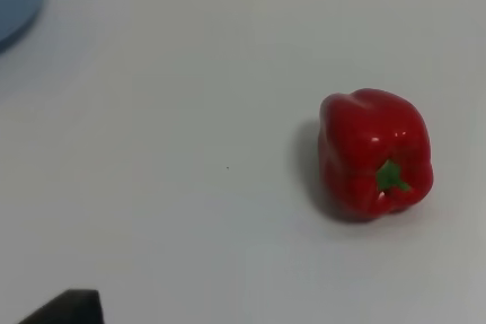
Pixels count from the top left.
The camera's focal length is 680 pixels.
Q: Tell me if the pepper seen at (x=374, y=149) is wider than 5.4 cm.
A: Yes
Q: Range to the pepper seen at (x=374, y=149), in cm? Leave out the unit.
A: 42.3
